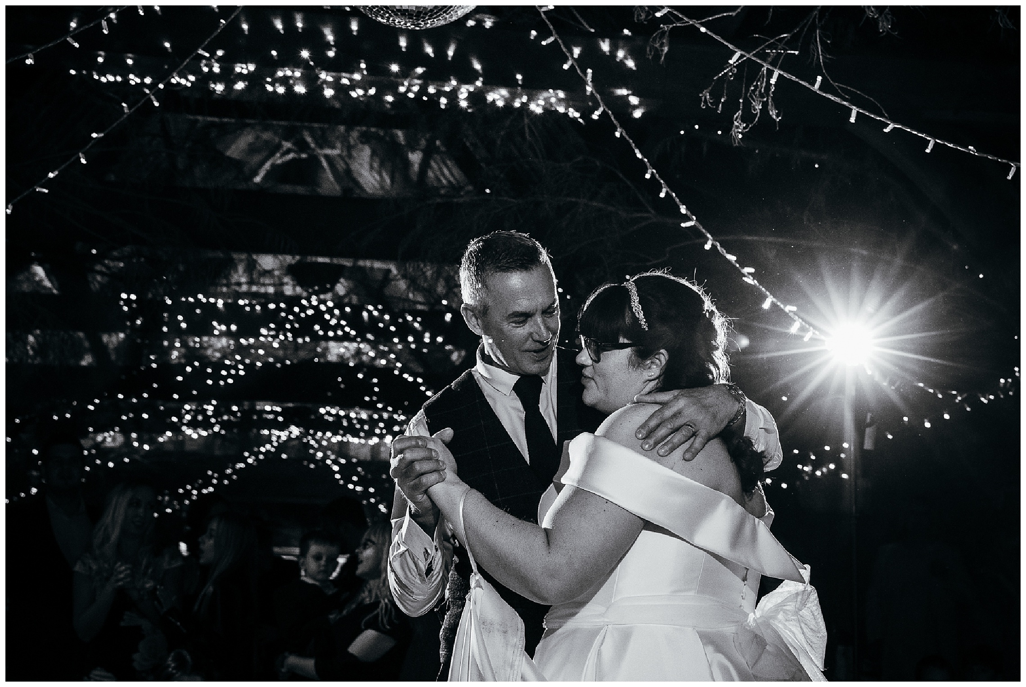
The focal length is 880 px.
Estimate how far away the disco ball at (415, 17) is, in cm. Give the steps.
Edges: (356, 7), (475, 6)
Actual size ~ 31.7 cm
Size in the image = sqrt((475 - 356)**2 + (7 - 6)**2) = 119 px
Distance from the camera = focal length * actual size / size in the image = 880 * 31.7 / 119 = 234.4 cm
